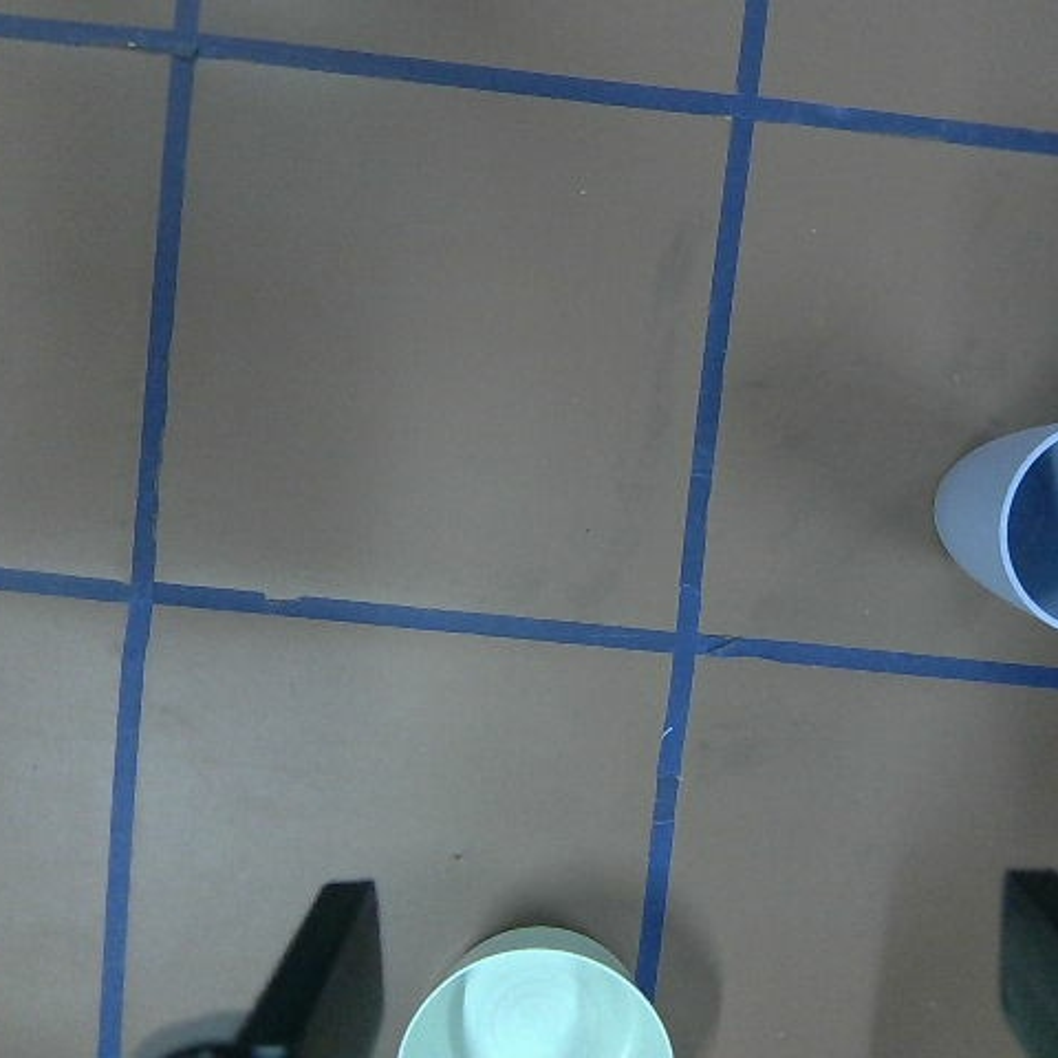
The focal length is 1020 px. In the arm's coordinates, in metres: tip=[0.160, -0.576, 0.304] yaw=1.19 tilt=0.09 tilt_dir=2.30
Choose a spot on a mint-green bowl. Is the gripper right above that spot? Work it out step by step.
Mint-green bowl: at (536, 1003)
Where the gripper would land: (614, 645)
Offset right in the picture ≈ -0.040 m
Offset up in the picture ≈ -0.168 m
Picture right, in the arm's axes = (cos(yaw), sin(yaw)) = (cos(1.19), sin(1.19)) = (0.372, 0.928)
Picture up, in the arm's axes = (-sin(yaw), cos(yaw)) = (-0.928, 0.372)
Move = offset right × picture right + offset up × picture up = -0.040 × (0.372, 0.928) + (-0.168) × (-0.928, 0.372) = (0.141, -0.100) m
Target = tip + move = (0.160, -0.576) + (0.141, -0.100) = (0.301, -0.676) m
Length of the move = √(0.141² + (-0.100)²) = 0.173 m
Lined up (within 0.02 m)? 0.173 ≥ 0.02, so no
